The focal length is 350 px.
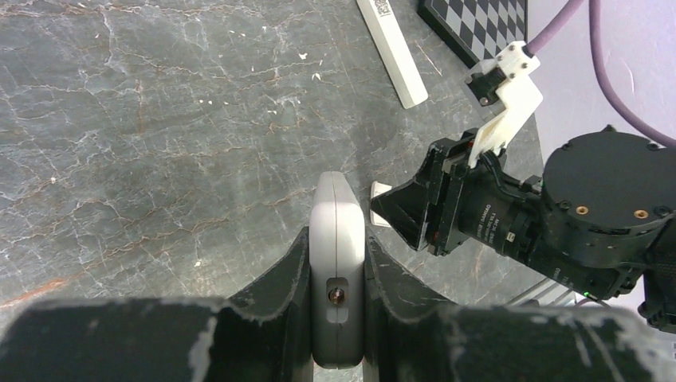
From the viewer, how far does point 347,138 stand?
37.9 centimetres

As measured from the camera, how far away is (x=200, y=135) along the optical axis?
27.8 centimetres

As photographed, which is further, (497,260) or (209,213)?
(497,260)

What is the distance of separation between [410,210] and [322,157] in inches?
4.16

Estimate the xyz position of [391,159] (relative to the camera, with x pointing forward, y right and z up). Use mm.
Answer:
(422, 59, 40)

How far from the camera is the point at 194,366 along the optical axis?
0.115 feet

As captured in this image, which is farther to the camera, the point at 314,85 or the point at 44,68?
the point at 314,85

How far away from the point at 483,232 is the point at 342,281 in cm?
19.1

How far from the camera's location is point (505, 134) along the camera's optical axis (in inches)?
10.17

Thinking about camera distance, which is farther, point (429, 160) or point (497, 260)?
point (497, 260)

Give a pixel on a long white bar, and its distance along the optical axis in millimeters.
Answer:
(392, 52), 420 millimeters

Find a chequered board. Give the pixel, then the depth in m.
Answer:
(478, 24), 0.579 m

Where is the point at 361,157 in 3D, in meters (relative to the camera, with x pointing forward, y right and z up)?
(0.390, 0.020, 0.040)

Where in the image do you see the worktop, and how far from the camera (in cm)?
(159, 119), 26.0 cm

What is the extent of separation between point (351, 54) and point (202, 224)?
259 millimetres

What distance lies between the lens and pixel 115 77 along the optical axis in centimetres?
24.5

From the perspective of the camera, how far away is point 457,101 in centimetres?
54.0

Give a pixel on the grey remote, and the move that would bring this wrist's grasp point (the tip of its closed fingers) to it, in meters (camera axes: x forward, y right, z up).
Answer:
(336, 200), offset (-0.039, 0.000, 0.016)

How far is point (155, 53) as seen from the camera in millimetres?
264

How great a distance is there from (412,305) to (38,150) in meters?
0.254

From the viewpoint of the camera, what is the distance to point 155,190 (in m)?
0.252
